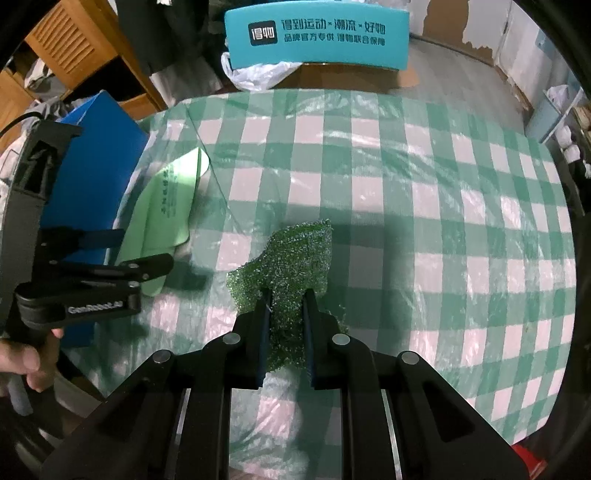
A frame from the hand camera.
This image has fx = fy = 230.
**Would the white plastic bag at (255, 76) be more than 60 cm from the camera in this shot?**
No

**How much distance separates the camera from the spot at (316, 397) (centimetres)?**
15.1 cm

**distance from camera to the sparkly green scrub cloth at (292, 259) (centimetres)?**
13.1 cm

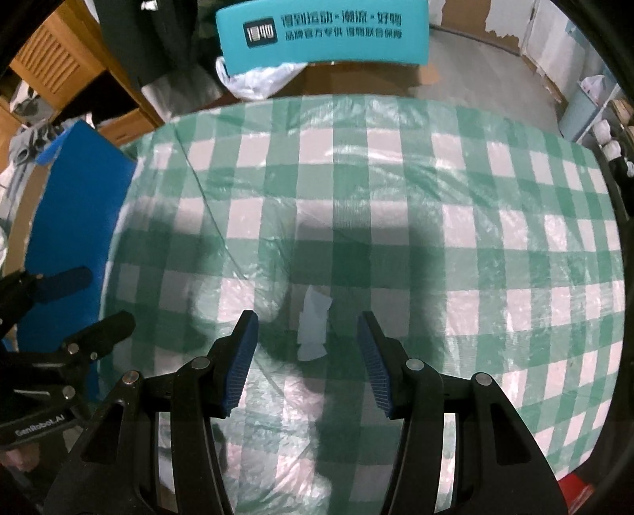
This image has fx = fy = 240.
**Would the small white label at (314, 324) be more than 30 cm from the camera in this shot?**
No

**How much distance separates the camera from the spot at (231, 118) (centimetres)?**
21.4 cm

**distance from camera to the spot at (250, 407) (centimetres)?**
16.0 cm

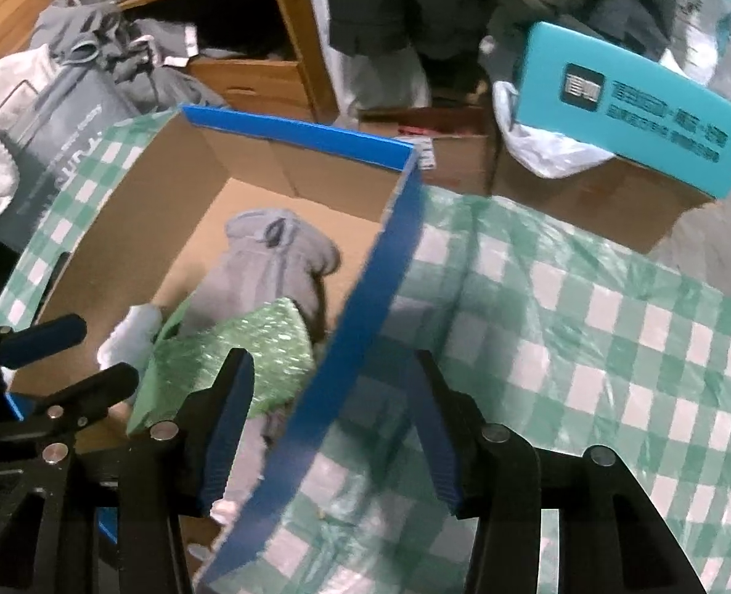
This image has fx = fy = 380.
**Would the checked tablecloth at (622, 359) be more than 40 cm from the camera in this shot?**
No

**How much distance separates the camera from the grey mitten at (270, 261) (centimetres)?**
26.5 cm

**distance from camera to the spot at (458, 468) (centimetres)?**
7.4 cm

